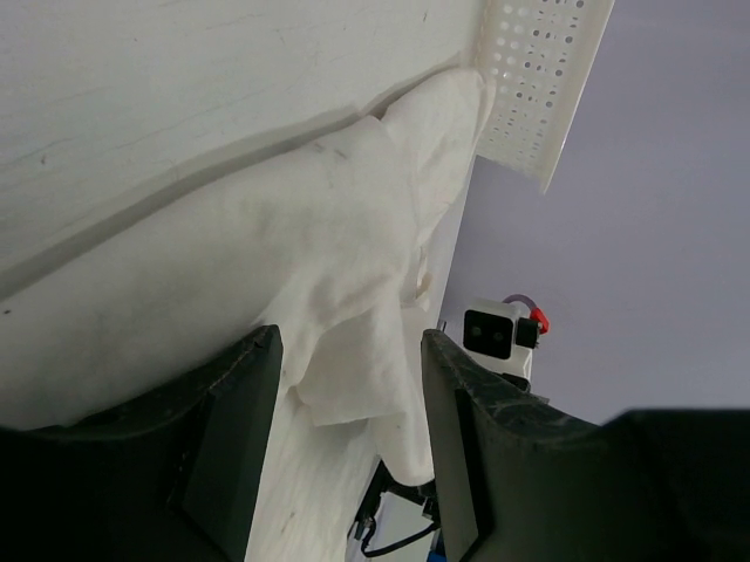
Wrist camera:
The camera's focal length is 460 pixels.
The range from the camera to the basket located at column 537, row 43 is 13.5 inches.
Relative to my fingers, the basket is on my right.
